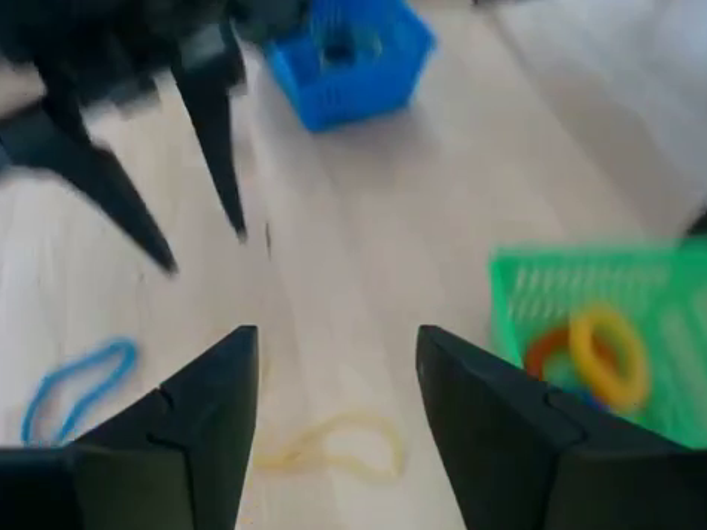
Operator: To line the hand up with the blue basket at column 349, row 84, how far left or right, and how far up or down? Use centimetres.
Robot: 2.5 right / 5.5 up
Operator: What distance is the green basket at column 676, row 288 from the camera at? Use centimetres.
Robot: 24.7
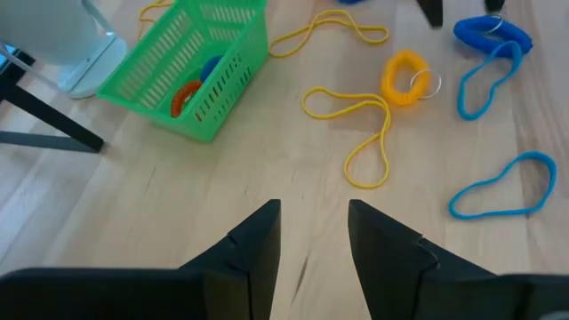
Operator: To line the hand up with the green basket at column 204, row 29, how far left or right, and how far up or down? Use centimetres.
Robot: 10.8 left / 8.8 up
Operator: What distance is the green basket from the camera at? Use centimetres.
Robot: 33.7
